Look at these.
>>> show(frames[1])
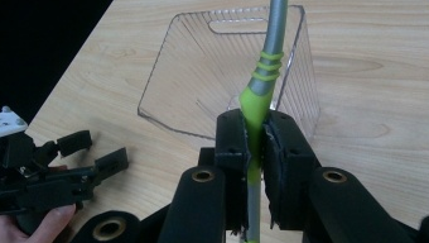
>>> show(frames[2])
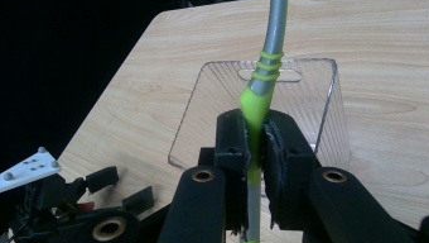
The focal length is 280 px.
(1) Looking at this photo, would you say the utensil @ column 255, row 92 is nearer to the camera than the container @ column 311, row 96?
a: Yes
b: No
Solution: a: Yes
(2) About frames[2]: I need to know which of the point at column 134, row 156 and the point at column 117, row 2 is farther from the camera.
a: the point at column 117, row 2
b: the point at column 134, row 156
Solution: a: the point at column 117, row 2
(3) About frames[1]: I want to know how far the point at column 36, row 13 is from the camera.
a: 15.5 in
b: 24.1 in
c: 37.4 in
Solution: c: 37.4 in
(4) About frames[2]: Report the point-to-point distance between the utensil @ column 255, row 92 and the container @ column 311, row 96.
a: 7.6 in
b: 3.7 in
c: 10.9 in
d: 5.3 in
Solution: d: 5.3 in
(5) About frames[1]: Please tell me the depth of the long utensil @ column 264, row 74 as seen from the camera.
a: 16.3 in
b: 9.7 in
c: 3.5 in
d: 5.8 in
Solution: c: 3.5 in
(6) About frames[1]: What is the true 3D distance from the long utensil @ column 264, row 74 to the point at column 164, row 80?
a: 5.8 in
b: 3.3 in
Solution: a: 5.8 in
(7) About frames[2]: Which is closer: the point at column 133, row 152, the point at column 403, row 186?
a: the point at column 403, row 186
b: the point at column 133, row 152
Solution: a: the point at column 403, row 186
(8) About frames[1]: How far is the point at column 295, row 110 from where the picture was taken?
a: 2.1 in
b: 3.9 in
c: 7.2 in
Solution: c: 7.2 in
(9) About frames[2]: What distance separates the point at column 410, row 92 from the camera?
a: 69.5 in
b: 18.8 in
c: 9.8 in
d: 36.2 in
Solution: c: 9.8 in
